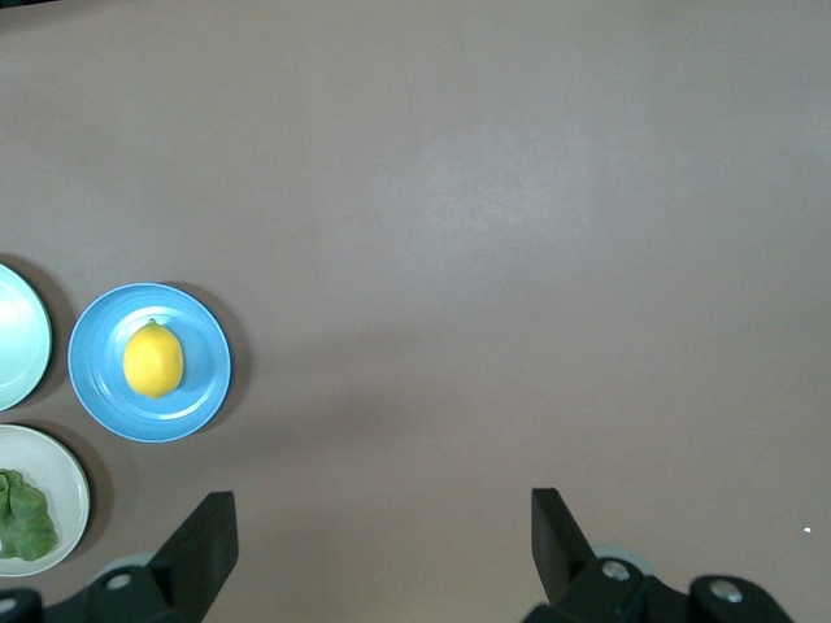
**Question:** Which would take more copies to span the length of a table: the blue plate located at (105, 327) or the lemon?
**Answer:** the lemon

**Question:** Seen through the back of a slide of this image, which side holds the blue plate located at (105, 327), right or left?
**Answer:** right

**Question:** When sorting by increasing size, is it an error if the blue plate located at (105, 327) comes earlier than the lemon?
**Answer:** yes

